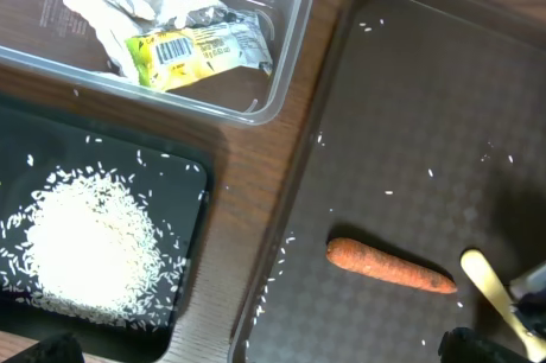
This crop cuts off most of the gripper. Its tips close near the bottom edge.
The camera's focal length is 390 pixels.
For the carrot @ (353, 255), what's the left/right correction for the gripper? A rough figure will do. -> 8 cm right
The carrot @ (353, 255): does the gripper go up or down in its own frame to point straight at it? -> down
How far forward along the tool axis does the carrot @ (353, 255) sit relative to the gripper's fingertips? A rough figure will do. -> 21 cm
